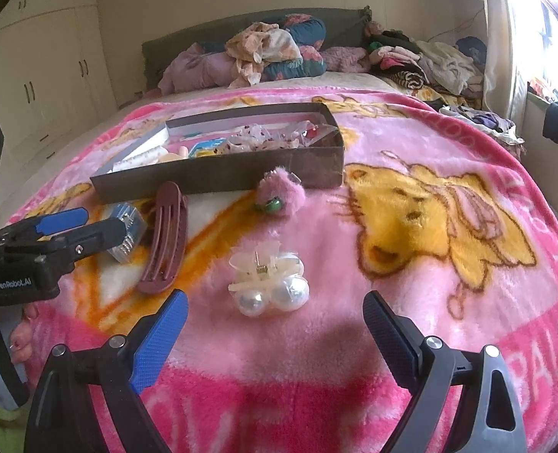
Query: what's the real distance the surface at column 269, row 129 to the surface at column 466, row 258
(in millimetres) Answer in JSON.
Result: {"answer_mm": 333}
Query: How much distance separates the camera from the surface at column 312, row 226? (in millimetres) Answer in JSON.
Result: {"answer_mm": 174}
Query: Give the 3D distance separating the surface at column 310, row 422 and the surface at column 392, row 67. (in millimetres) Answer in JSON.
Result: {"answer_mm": 1712}
